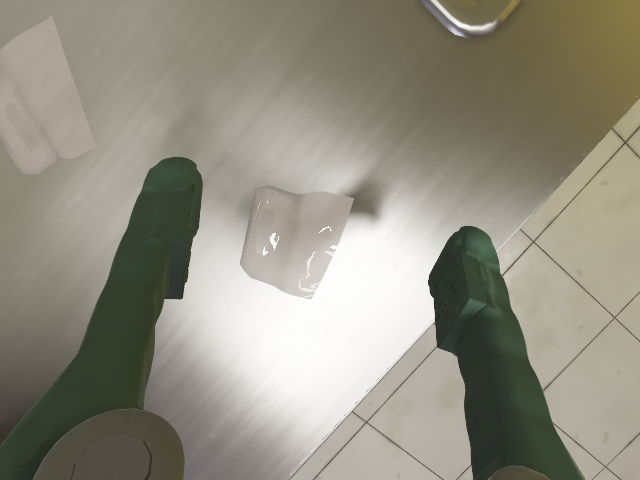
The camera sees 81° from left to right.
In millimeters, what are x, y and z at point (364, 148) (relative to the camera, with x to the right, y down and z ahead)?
(25, -51, 212)

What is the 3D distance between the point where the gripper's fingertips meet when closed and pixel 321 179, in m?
0.083

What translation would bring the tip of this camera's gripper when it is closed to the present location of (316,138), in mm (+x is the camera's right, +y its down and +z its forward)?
(-4, -52, 73)

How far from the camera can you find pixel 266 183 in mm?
212

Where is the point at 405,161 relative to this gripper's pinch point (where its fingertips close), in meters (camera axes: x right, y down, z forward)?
(0.047, -0.041, 0.079)

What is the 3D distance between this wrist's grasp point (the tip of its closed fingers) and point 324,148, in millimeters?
88

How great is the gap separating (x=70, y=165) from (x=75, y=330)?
0.311ft

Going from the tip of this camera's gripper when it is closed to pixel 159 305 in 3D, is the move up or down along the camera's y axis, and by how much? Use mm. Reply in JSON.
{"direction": "down", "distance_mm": 20}

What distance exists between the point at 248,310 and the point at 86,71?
155 millimetres

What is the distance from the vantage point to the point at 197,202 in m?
0.122

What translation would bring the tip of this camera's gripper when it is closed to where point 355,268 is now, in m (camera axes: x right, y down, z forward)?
(0.019, 0.021, 0.088)

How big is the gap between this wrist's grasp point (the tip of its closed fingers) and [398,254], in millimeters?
99

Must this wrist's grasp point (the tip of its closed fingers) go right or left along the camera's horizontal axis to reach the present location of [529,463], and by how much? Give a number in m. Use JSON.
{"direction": "right", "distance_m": 0.037}

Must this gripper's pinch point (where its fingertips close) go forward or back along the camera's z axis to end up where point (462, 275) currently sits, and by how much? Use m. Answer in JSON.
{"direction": "back", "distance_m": 0.021}

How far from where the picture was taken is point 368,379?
0.236 meters

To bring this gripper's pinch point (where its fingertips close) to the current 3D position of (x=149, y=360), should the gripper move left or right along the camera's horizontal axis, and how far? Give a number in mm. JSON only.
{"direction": "left", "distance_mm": 37}

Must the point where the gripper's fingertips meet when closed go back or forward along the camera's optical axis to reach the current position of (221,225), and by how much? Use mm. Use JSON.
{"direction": "forward", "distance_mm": 79}

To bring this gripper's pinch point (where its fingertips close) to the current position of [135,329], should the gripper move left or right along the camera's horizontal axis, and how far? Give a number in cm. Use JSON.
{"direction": "left", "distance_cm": 3.6}

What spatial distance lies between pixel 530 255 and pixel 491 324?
4.127 feet

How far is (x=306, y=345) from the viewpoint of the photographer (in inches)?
9.05
